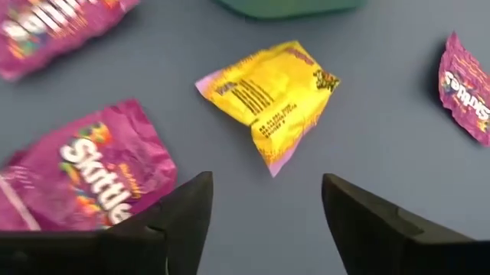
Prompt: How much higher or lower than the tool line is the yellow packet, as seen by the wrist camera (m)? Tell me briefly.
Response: 0.03 meters up.

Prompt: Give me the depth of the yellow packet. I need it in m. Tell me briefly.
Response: 0.14 meters from the camera.

